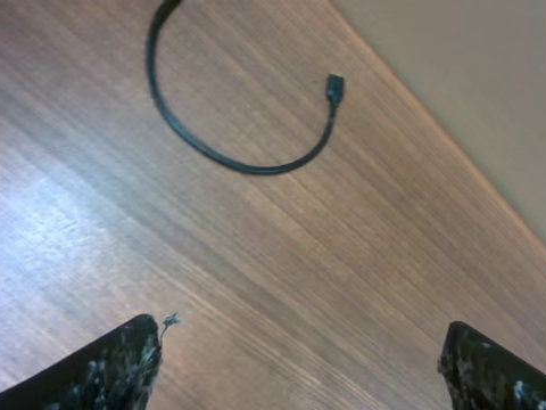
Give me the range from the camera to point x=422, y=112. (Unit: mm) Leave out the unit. 358
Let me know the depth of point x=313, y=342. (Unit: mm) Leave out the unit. 273
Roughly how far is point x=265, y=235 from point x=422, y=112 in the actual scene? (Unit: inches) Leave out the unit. 8.2
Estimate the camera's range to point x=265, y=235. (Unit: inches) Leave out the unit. 11.0
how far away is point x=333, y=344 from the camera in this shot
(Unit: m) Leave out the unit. 0.278
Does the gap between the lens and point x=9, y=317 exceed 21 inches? no
